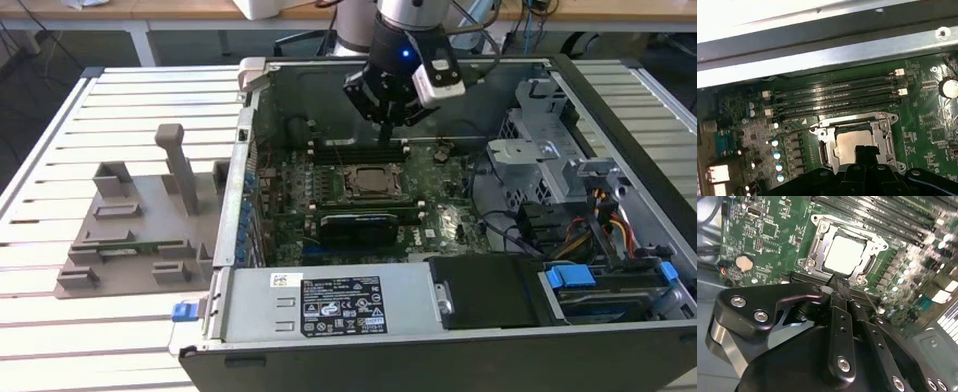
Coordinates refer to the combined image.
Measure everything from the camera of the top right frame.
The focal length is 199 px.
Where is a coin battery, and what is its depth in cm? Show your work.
Pixel: (950, 87)
Opposite edges: (950, 78), (950, 98)
Size in pixels = 98 - 78 = 20 px
Actual size ≈ 2.2 cm
Depth = focal length * actual size / size in pixels = 199 * 2.2 / 20 = 21.9 cm
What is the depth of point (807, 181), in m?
0.103
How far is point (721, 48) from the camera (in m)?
0.081
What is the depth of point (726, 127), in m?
0.241
